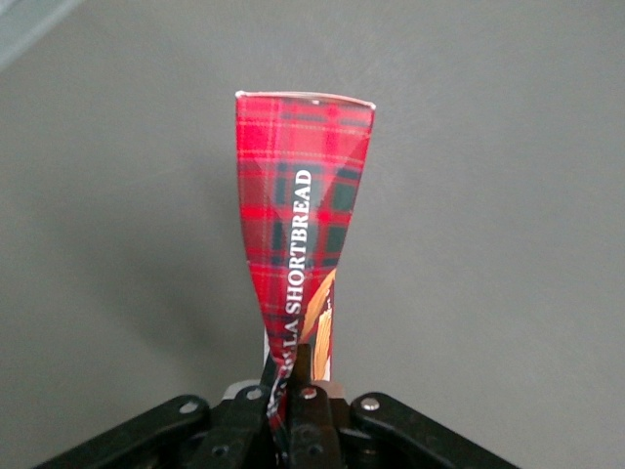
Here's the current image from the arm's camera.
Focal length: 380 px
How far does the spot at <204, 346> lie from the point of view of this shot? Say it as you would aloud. thirty-one centimetres
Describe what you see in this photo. A black gripper at the bottom of the view is holding a crumpled red tartan package with white lettering on its side. Behind it is a plain grey surface, with a lighter patch in the top left corner.
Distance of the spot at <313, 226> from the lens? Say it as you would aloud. eleven centimetres
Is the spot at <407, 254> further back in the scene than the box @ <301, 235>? yes
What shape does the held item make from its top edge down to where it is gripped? A wedge, narrowing downward
